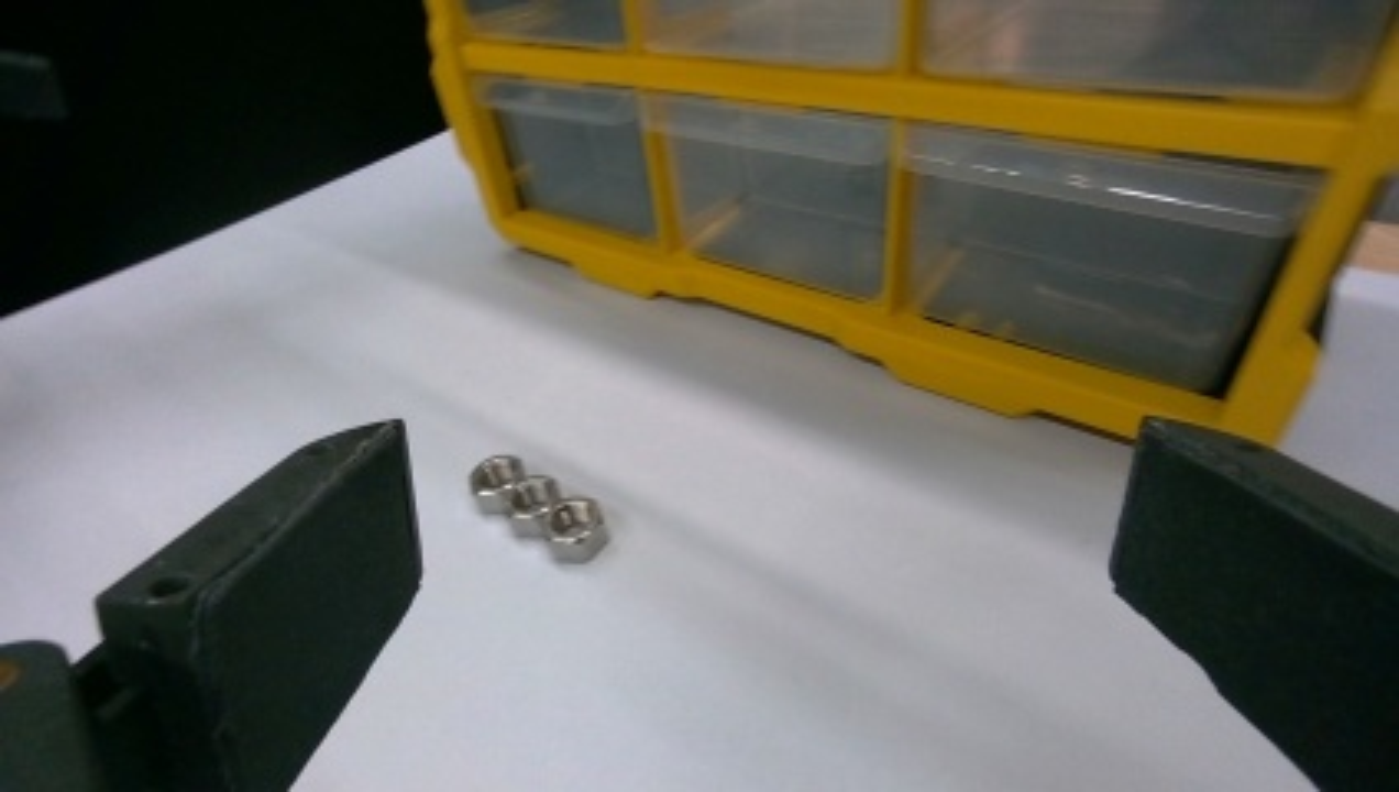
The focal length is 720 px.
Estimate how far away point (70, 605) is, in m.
0.260
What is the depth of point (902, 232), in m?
0.273
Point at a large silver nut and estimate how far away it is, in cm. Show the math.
Location: (575, 516)
Endpoints: (577, 499), (577, 562)
Size in the image = 562 − 499 = 63 px
Real size ≈ 2.3 cm
Distance = focal length × real size / size in the image = 720 × 2.3 / 63 = 26.3 cm
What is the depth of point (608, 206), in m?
0.378
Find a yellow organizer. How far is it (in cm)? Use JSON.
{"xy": [1027, 189], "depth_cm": 22.4}
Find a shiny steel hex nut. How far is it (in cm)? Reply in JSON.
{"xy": [536, 486], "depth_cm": 26.7}
